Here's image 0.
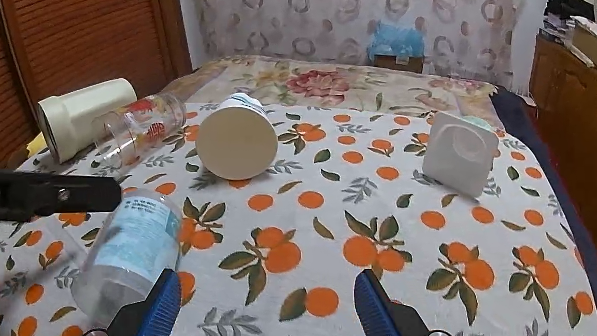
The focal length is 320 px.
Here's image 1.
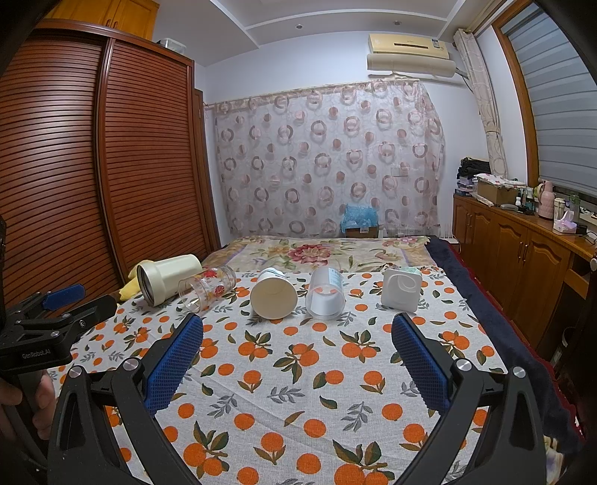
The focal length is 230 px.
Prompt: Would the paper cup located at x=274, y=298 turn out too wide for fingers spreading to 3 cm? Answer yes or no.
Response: yes

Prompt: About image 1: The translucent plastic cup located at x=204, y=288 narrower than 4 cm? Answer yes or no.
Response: no

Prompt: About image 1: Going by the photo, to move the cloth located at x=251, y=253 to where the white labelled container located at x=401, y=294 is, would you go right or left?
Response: right

